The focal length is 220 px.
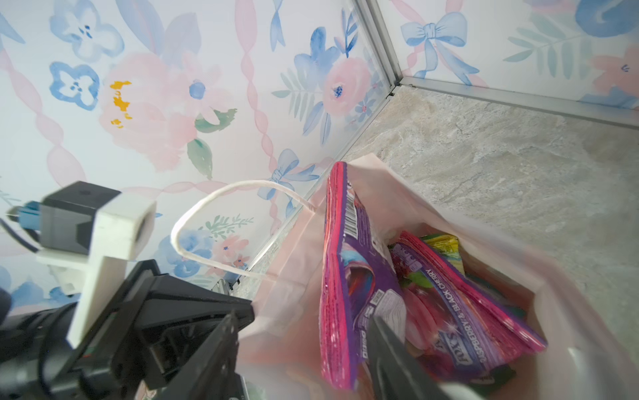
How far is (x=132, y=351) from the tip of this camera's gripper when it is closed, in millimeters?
129

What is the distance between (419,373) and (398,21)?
600 mm

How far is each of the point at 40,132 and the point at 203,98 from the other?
245 mm

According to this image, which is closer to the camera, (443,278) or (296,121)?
(443,278)

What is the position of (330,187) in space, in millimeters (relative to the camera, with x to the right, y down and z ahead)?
(20, -8, 155)

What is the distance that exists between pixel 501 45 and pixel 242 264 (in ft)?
2.394

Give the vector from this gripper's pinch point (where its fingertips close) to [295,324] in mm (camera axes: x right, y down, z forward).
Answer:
(-6, 65, 127)

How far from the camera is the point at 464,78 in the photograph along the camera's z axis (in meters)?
0.459

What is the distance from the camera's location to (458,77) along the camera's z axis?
18.39 inches

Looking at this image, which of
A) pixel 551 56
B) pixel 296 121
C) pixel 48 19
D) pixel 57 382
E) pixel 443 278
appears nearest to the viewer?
pixel 57 382

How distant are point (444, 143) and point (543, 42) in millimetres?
168

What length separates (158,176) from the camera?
454mm

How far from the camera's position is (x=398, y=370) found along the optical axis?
73mm

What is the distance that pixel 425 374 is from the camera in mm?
66

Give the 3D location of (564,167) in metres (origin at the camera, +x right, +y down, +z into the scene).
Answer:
(0.358, -0.041, 0.306)

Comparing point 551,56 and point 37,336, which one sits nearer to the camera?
point 37,336

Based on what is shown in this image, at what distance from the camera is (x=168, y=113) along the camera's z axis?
16.22 inches

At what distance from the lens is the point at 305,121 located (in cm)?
56.0

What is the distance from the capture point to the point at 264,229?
0.659 m

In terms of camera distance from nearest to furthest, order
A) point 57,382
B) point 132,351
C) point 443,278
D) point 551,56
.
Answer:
point 57,382 → point 132,351 → point 443,278 → point 551,56

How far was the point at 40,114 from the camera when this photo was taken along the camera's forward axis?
0.334 meters

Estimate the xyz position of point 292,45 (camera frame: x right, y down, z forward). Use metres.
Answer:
(-0.021, -0.302, 0.467)

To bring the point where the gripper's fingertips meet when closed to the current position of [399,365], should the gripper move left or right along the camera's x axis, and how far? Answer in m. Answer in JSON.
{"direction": "right", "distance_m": 0.032}

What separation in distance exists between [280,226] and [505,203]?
51.0 cm

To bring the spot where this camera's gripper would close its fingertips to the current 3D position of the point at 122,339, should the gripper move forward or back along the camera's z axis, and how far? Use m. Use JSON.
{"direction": "forward", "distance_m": 0.044}

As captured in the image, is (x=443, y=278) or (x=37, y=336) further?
(x=443, y=278)

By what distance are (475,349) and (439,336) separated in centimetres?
2.4
